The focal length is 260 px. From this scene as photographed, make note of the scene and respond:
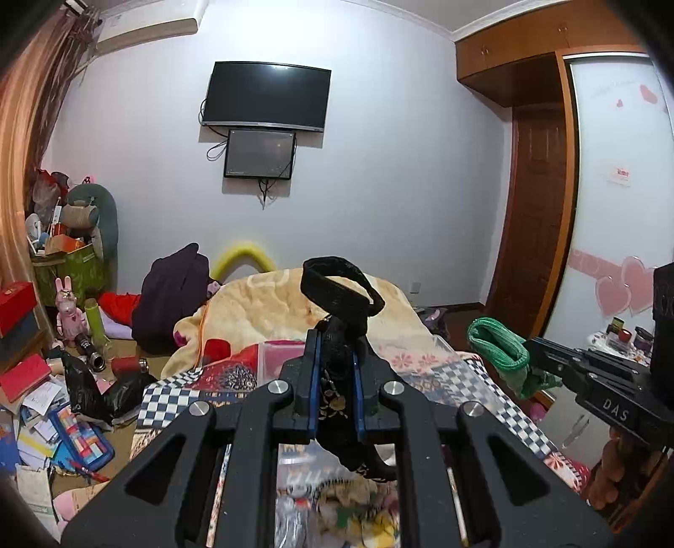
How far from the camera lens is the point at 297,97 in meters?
1.27

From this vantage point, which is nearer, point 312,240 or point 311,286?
point 311,286

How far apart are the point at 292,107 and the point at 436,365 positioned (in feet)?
4.89

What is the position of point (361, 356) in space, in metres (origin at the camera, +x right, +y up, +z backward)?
(0.010, -0.034, -0.100)

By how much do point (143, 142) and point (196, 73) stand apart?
54.3 cm

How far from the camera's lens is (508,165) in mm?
1896

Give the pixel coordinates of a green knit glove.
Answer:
(499, 350)

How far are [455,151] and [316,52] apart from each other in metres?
1.28

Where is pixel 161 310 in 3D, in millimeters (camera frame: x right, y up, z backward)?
(-551, -121, -669)

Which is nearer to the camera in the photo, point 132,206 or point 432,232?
point 132,206

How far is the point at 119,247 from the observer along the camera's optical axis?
4.070 ft

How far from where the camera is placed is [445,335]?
1.68m

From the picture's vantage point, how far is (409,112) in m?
1.55

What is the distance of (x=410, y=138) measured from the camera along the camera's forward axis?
1610 millimetres

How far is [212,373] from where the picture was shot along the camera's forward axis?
406 mm

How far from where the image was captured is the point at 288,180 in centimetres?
144.9

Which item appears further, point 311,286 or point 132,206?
point 132,206

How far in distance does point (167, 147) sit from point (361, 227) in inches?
54.34
